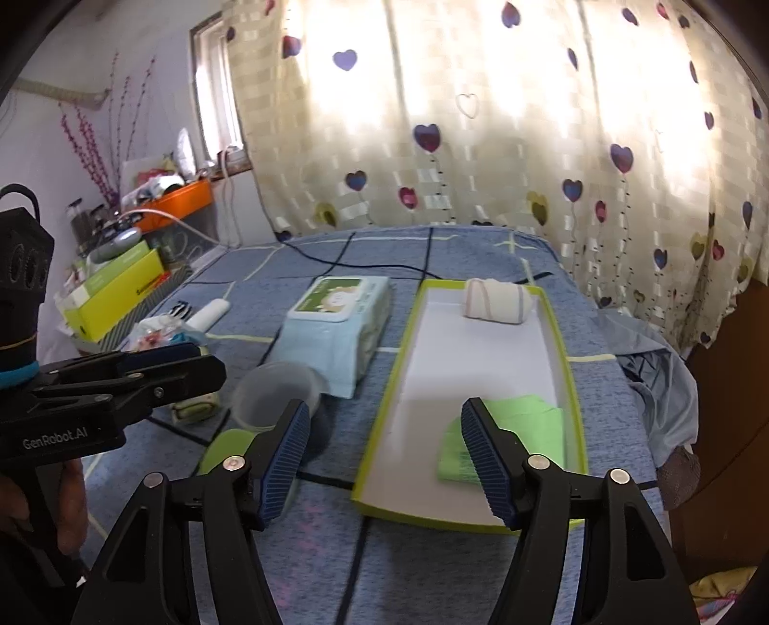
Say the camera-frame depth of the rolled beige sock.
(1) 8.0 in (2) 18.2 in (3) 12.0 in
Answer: (3)
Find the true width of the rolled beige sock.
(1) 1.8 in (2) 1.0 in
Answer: (1)
